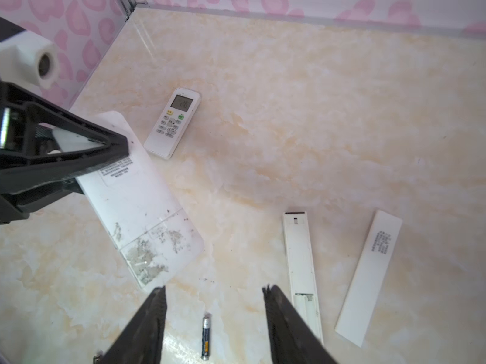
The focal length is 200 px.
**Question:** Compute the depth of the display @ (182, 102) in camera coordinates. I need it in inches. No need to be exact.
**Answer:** The distance from the camera to the display @ (182, 102) is 15 inches.

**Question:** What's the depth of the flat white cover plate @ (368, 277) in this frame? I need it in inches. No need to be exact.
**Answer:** The flat white cover plate @ (368, 277) sits 10 inches from the camera.

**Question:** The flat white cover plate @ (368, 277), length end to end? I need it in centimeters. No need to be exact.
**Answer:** Judging from the image, the flat white cover plate @ (368, 277) is about 15 centimeters long.

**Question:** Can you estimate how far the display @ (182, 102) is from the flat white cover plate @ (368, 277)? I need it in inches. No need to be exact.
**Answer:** The real-world distance between the flat white cover plate @ (368, 277) and the display @ (182, 102) is approximately 15 inches.

